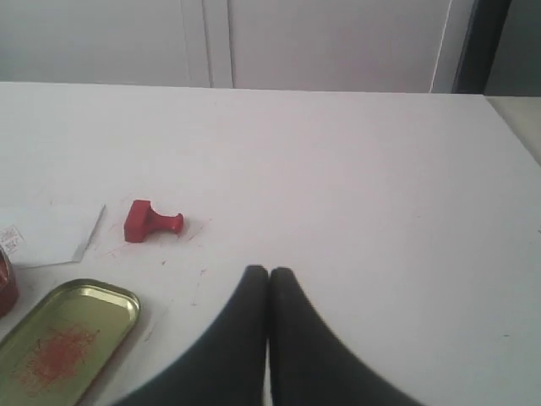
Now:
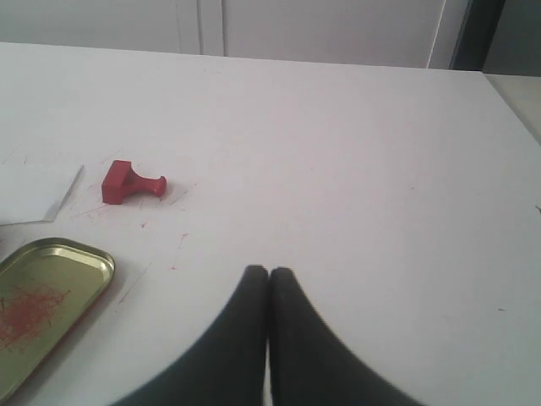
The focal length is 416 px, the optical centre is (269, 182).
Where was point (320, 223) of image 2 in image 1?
[331, 255]
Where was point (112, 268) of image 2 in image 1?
[137, 307]
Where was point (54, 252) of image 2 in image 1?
[83, 292]
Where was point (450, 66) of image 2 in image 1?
[453, 90]
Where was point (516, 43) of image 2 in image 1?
[515, 63]
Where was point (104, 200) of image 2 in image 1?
[126, 239]
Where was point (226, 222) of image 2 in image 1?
[242, 256]
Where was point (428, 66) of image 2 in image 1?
[430, 91]
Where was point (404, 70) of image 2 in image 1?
[406, 96]
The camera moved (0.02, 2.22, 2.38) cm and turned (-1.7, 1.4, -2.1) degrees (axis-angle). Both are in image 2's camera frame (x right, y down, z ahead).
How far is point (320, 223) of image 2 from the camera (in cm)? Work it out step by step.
Same point in image 1: (331, 255)
Lens distortion: small
With the camera's turn undone = (331, 255) rotated by (1.7, -1.4, 2.1) degrees = (318, 244)
Shift in y = 244 − 223 = 21 px
Pixels from centre = 244 − 182 = 62 px
Depth = (focal length × move down − pixels from centre × move ahead) ÷ shift = (416 × 2.22 − 62 × 2.38) ÷ 21 = (923.52 − 147.56) ÷ 21 = 775.96 ÷ 21 = 37.0 cm
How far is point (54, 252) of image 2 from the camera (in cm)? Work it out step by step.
Same point in image 1: (83, 292)
Lens distortion: small
With the camera's turn undone = (83, 292) rotated by (1.7, -1.4, 2.1) degrees = (68, 273)
Shift in y = 273 − 252 = 21 px
Pixels from centre = 273 − 182 = 91 px
Depth = (focal length × move down − pixels from centre × move ahead) ÷ shift = (416 × 2.22 − 91 × 2.38) ÷ 21 = (923.52 − 216.58) ÷ 21 = 706.94 ÷ 21 = 33.7 cm
